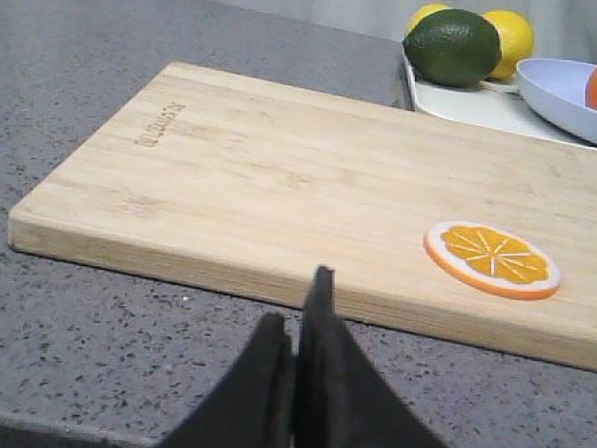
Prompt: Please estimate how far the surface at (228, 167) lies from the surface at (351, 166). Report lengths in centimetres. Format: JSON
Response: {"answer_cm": 7.1}

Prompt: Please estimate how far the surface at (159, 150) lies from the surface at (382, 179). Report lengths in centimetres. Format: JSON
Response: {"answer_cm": 11.6}

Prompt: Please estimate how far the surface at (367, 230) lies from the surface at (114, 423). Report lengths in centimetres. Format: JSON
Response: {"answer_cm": 14.2}

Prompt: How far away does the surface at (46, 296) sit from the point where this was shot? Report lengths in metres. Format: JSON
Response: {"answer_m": 0.239}

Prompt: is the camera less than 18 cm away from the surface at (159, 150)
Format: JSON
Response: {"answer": false}

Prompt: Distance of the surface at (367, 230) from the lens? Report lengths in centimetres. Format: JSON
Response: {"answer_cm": 29.4}

